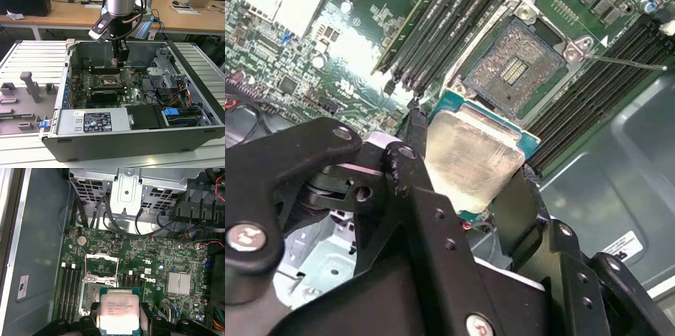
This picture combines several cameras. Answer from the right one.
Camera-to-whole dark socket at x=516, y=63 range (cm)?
26.0
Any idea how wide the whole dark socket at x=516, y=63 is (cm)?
5.7
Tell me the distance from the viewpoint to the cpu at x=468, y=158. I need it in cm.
14.6
